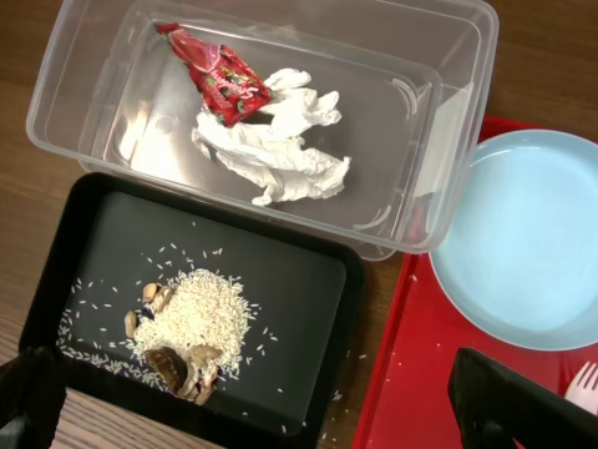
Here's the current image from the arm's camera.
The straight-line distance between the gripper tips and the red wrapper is 308 millimetres.
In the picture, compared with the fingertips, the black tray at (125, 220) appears higher.
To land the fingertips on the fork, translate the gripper 273 millimetres right, 198 millimetres down and 169 millimetres forward.
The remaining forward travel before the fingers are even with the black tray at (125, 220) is 284 millimetres.
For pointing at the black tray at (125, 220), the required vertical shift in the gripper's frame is down.
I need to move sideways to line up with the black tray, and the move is 128 millimetres left.
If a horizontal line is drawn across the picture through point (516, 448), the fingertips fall above it.
